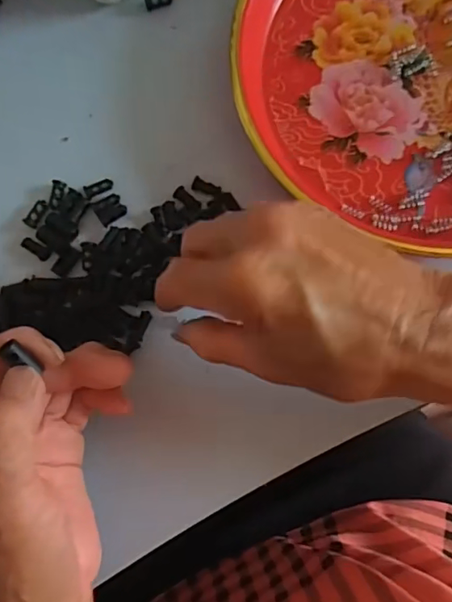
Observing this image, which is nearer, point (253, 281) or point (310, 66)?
point (253, 281)

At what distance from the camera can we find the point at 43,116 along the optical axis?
1.030 feet

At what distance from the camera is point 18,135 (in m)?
0.31

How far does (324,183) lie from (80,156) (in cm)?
14.2

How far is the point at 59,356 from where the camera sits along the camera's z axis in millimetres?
220

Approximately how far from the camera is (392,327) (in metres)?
0.19

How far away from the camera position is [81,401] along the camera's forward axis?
0.820ft

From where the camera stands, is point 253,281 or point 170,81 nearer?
point 253,281

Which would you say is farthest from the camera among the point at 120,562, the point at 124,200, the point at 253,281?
the point at 124,200

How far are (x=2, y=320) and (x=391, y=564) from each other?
28.5 cm

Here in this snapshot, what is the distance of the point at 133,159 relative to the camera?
305 mm

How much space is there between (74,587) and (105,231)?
0.18m

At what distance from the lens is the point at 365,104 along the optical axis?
0.29m

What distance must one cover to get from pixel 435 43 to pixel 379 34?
0.03 meters

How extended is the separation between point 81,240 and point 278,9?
17.7 cm

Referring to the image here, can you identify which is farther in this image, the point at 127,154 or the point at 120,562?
the point at 127,154

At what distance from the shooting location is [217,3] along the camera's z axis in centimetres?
32.0

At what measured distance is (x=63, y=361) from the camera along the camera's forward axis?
8.82 inches

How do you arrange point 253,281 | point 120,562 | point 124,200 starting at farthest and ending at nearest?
1. point 124,200
2. point 120,562
3. point 253,281

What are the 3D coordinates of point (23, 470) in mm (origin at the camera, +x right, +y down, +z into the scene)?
(-74, 62, 190)

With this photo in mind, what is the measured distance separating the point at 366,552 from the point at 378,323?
230mm

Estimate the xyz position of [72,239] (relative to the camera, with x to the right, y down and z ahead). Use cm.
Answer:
(-8.6, -3.4, 29.4)

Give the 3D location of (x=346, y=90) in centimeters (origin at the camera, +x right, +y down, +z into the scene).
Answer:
(6.9, -11.9, 29.7)
